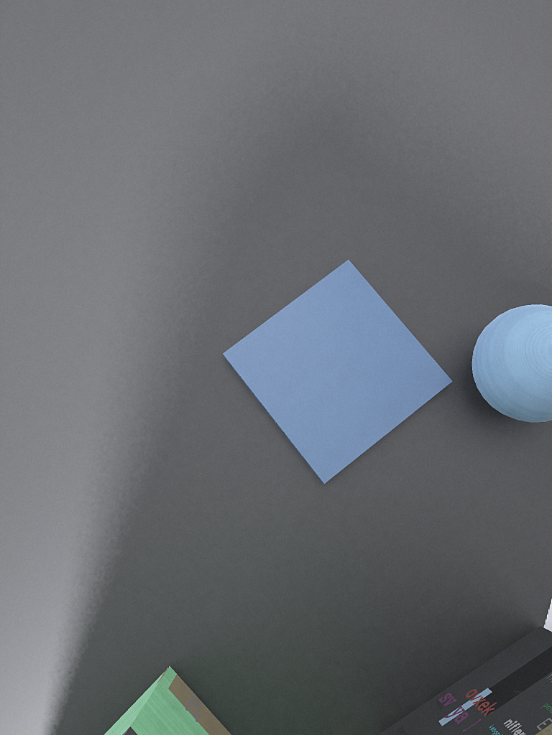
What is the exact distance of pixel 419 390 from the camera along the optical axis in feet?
0.657

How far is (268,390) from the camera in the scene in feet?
0.659

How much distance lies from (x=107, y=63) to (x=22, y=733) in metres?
0.230

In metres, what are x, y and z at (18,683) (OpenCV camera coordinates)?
(-0.079, 0.097, 0.187)

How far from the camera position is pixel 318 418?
0.652 ft

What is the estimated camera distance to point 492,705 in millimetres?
160

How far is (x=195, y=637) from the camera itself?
0.189 meters

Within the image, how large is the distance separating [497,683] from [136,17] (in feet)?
0.849

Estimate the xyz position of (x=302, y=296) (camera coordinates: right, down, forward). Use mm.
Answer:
(9, -24, 207)

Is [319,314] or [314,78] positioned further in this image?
[314,78]

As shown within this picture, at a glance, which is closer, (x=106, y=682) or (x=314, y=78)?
(x=106, y=682)

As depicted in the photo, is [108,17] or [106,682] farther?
[108,17]

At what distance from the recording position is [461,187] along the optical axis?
22.0 centimetres

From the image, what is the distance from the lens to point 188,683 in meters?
0.187

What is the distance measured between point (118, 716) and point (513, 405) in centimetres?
15.0

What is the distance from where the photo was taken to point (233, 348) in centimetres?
20.4

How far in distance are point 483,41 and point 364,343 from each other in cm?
12.9
